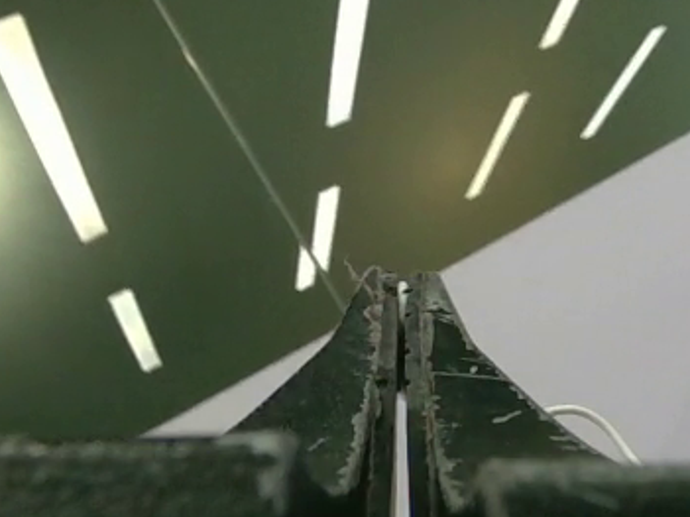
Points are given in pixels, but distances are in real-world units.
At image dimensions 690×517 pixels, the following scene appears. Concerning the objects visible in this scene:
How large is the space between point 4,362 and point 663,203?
1125mm

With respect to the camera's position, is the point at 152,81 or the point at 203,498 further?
the point at 152,81

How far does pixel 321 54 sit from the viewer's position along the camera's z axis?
1397 mm

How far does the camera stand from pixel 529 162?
5.402 ft

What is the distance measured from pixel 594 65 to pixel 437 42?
34.1 cm

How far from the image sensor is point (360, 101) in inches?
58.76

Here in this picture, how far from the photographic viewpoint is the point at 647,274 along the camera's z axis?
0.874 metres

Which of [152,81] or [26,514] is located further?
[152,81]

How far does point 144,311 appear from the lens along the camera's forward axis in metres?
1.459

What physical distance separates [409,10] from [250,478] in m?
1.468

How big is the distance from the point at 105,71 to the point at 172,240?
0.997ft

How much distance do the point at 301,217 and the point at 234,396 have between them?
2.411 feet

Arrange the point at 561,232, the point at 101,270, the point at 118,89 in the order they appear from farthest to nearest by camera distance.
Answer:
the point at 101,270 > the point at 118,89 > the point at 561,232

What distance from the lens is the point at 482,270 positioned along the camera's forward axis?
2.830 feet

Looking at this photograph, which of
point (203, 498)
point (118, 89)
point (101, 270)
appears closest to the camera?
point (203, 498)

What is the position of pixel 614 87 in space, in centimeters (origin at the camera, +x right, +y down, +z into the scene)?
(53.7, -34.0, 163.6)

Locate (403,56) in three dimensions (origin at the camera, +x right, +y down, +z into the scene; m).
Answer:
(0.105, -0.357, 1.471)

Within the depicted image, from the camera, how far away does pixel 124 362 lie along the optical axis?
57.46 inches

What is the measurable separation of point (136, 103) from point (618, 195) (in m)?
0.787

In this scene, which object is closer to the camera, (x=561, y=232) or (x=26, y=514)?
(x=26, y=514)

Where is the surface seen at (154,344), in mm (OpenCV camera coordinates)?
(-315, 141, 1459)

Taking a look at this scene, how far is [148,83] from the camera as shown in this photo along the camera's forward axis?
1.338m

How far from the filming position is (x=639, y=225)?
2.925 feet
